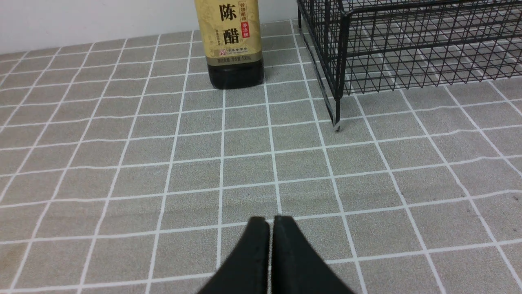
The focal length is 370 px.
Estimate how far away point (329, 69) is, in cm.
37.6
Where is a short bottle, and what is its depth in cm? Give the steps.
Position in the image: (227, 16)
Opposite edges: (203, 45), (260, 39)
Apparent size = √((260 - 203)² + (45 - 39)²) = 57 px
Actual size ≈ 6.1 cm
Depth = focal length × actual size / apparent size = 370 × 6.1 / 57 = 39.6 cm
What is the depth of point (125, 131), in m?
0.386
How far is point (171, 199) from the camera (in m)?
0.312
